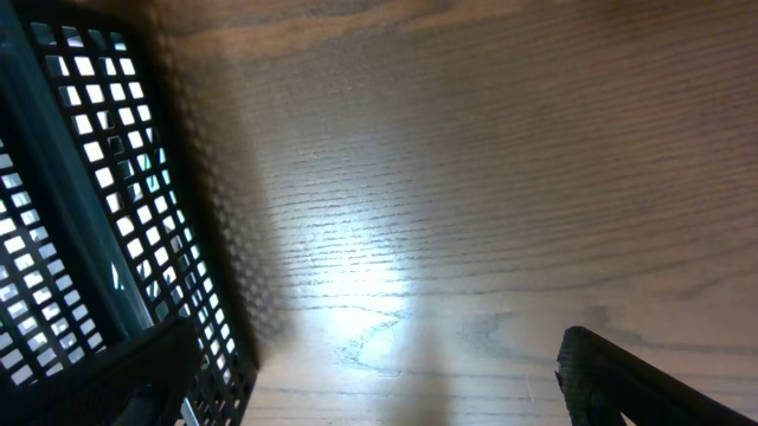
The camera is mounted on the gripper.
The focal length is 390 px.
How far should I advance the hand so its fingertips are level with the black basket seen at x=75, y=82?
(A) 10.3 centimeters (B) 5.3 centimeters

A

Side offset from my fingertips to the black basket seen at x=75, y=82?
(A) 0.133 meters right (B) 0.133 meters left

B

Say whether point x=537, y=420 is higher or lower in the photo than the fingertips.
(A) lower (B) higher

A

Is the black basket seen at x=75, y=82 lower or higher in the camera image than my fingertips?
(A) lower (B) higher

B

